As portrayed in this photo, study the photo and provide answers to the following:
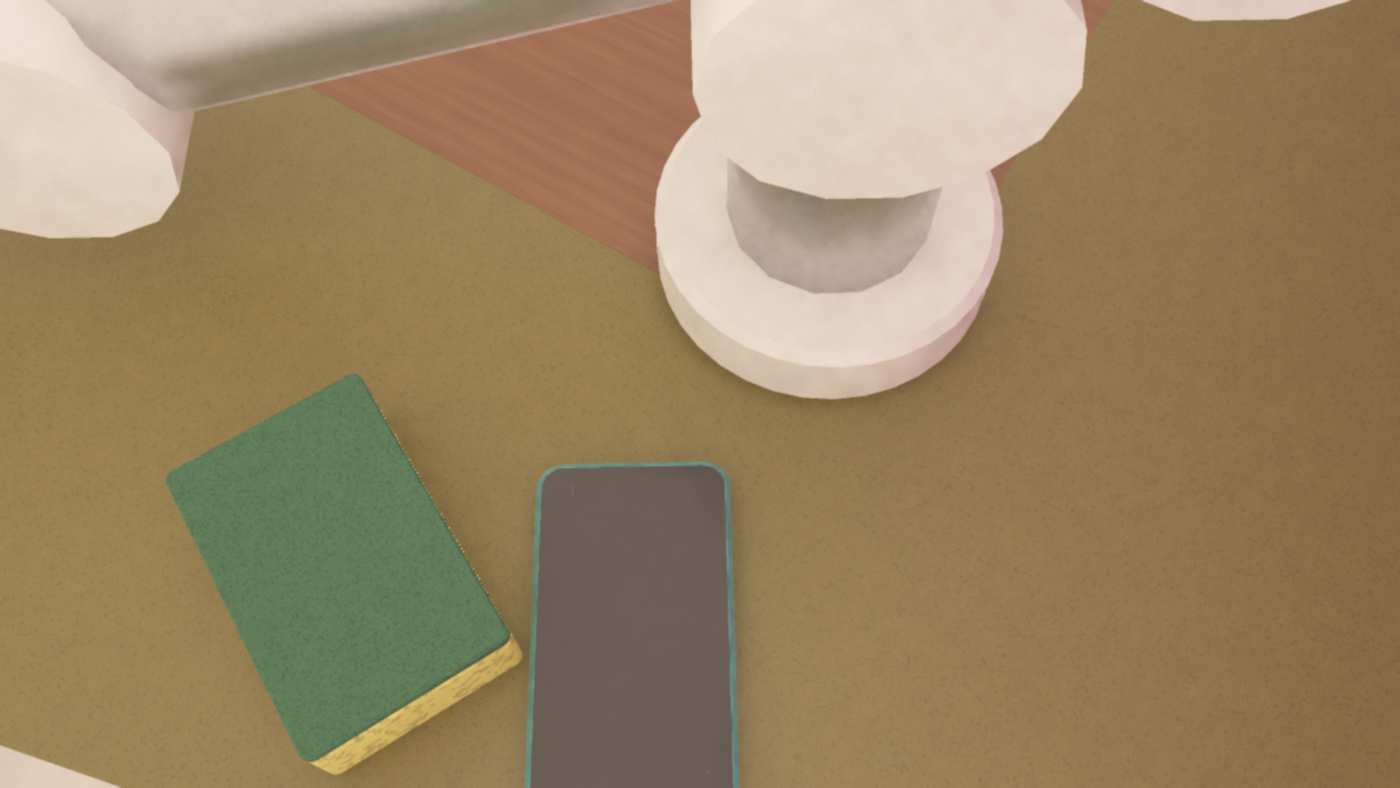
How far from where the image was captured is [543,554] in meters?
0.432

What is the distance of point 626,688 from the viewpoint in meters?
0.412

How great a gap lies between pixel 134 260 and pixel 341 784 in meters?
0.229

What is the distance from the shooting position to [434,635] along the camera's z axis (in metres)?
0.394

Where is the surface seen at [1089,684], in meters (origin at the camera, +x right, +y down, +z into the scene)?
(0.133, 0.099, 0.419)

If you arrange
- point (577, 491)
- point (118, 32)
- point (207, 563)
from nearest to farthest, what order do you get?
point (118, 32), point (207, 563), point (577, 491)

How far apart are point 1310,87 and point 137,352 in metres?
0.493

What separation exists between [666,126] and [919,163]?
195mm

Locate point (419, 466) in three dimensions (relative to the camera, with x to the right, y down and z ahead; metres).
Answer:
(-0.104, 0.027, 0.455)

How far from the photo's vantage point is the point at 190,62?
0.367m

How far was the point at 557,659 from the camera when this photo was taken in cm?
41.6

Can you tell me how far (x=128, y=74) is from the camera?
0.375 m

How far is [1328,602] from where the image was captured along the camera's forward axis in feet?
1.412

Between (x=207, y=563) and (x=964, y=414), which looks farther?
(x=964, y=414)

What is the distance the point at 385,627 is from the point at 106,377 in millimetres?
169

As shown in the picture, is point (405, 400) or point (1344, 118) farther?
point (1344, 118)

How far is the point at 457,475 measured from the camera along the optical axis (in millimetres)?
453

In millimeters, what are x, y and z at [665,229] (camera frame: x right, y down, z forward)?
(-13, -61, 457)

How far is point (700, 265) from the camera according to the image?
17.68 inches

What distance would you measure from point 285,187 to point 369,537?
177 millimetres

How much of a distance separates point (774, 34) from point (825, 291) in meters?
0.157

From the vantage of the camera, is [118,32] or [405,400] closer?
[118,32]

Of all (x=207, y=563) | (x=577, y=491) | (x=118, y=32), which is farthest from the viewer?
(x=577, y=491)
